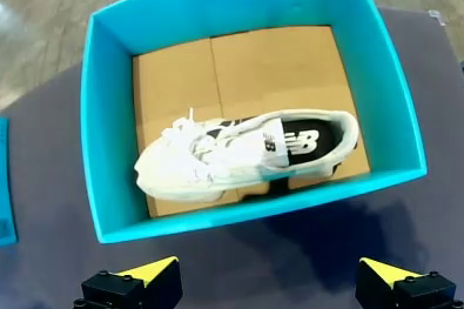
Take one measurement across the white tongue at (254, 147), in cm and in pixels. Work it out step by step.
Actual span ≈ 6.0 cm
Edge pixels: (231, 152), (285, 141)
Apparent span = √((285 − 231)² + (152 − 141)²) = 55 px
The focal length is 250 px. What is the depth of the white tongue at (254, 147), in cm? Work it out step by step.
Distance from the camera = focal length × actual span / apparent span = 250 × 6.0 / 55 = 27.3 cm
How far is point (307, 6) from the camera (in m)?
0.322
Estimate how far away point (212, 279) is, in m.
0.358
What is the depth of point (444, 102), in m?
0.397
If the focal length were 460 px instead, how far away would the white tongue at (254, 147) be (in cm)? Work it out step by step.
Distance from the camera = focal length × actual span / apparent span = 460 × 6.0 / 55 = 50.2 cm
